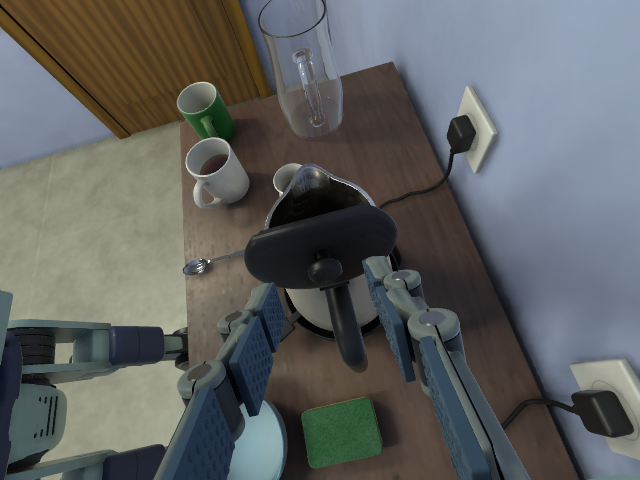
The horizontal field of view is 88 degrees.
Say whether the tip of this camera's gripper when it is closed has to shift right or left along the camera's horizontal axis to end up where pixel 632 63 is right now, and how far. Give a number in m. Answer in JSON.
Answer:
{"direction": "right", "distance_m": 0.203}

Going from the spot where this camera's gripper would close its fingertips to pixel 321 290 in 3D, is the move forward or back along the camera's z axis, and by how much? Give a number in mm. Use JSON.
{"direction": "forward", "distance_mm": 138}

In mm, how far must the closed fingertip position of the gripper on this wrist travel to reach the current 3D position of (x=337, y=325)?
141

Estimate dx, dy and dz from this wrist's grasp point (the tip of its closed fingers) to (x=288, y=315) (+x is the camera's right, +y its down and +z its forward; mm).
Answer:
(-51, 85, 353)

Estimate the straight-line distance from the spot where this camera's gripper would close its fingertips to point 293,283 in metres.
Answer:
0.110

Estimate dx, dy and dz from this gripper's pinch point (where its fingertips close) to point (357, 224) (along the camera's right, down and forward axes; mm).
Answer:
(23, -44, 54)

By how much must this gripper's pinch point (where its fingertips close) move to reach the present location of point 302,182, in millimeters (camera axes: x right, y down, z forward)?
(-21, -99, 208)

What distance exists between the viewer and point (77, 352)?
0.710m

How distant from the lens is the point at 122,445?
1.290 meters

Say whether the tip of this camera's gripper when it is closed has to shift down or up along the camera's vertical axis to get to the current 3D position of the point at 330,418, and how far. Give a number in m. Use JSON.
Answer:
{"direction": "down", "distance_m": 0.197}

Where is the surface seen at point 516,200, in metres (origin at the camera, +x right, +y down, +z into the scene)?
(0.234, -0.047, 0.393)

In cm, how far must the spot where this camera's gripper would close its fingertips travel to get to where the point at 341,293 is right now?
14.7

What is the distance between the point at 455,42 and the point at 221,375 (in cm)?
49.9

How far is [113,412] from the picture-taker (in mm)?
1344

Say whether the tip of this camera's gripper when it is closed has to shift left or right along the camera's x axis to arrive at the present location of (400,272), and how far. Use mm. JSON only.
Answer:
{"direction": "right", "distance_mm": 34}

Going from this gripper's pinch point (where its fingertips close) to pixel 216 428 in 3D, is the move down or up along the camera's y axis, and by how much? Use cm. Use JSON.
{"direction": "down", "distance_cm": 2.4}

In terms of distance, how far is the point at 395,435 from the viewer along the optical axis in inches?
17.16

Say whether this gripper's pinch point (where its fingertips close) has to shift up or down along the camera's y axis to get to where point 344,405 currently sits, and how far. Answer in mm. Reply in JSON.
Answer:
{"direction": "down", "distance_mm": 182}

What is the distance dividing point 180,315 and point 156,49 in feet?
4.031

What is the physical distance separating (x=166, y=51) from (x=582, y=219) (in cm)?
180.1
